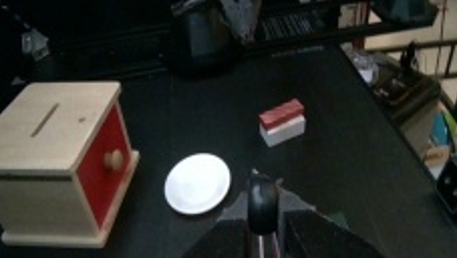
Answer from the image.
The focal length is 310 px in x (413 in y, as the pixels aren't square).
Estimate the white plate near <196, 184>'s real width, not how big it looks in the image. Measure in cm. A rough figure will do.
10cm
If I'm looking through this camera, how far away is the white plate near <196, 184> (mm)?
475mm
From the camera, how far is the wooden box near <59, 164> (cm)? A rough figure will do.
35cm
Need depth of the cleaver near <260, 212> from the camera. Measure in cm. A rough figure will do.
12cm
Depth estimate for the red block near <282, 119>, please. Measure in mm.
525mm
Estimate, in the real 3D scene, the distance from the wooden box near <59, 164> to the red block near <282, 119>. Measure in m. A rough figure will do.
0.33m
